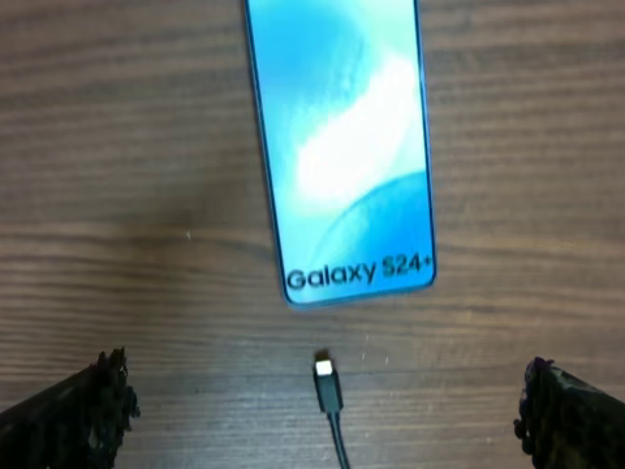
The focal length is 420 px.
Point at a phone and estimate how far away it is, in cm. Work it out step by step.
Pixel: (335, 47)
Edges: (264, 154), (428, 140)
Span in the image = √((428 − 264)² + (154 − 140)²) = 165 px
Real span ≈ 7.5 cm
Depth = focal length × real span / span in the image = 420 × 7.5 / 165 = 19.1 cm
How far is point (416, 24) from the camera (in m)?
0.188
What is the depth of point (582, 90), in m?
0.213
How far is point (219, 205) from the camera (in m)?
0.195
